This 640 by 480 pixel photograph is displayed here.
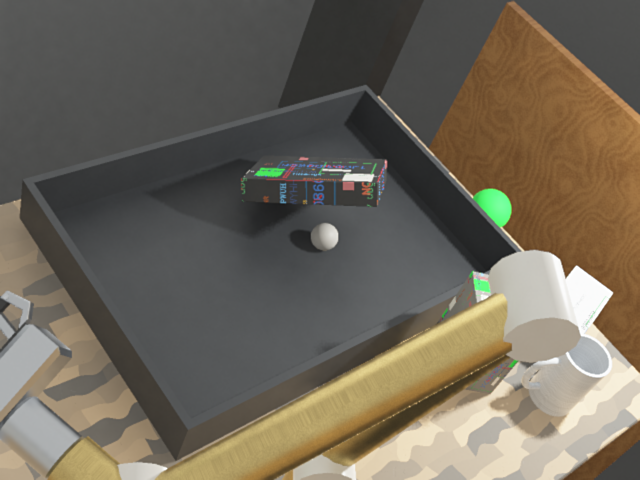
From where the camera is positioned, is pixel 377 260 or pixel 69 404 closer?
pixel 69 404

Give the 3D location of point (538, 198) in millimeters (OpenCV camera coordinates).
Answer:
(426, -81, 1734)

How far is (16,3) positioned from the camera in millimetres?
2909

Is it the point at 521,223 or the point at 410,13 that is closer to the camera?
the point at 521,223

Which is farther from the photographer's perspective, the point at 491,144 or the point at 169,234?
the point at 491,144

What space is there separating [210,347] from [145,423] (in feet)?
0.45

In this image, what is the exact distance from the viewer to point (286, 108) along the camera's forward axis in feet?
4.51

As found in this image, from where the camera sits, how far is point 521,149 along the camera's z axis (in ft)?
5.67

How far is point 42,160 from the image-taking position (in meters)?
2.51

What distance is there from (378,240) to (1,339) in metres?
0.56

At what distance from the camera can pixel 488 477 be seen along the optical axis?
1140 mm

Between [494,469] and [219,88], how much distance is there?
2.04 metres

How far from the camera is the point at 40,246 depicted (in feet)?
3.79

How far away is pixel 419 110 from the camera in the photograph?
3191 mm

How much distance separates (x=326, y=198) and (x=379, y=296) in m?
0.17

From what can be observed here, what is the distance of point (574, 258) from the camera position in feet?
5.61

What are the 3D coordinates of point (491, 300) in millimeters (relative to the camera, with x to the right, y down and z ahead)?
(132, 47, 685)
